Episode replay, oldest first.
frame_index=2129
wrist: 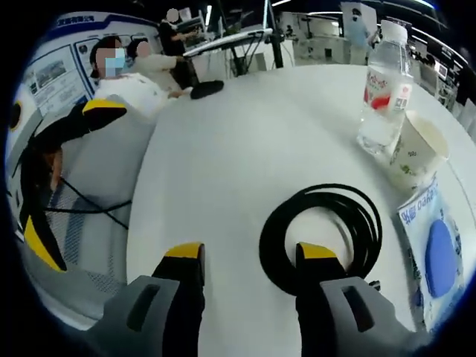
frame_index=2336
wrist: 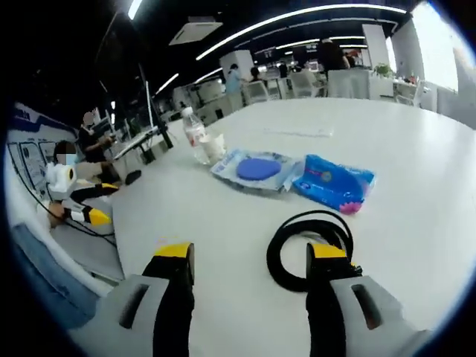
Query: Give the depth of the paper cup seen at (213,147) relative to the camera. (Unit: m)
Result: About 0.393 meters.
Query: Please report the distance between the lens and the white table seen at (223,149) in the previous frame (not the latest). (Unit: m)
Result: About 0.225 meters.
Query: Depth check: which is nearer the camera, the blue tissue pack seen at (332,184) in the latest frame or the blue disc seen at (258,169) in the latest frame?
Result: The blue tissue pack.
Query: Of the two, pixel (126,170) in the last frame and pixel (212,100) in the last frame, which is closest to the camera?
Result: Pixel (126,170) in the last frame.
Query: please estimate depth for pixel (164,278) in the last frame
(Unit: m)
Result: About 0.057 meters.
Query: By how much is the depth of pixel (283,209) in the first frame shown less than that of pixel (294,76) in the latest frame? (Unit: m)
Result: 2.259 meters.
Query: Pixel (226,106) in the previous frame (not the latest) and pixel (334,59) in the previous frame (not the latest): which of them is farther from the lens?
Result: Pixel (334,59) in the previous frame (not the latest).
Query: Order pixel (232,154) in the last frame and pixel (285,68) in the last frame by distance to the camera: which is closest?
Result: Pixel (232,154) in the last frame.
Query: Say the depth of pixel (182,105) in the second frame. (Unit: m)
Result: About 4.924 meters.
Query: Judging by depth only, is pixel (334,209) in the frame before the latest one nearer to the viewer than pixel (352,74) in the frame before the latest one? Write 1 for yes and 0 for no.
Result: 1
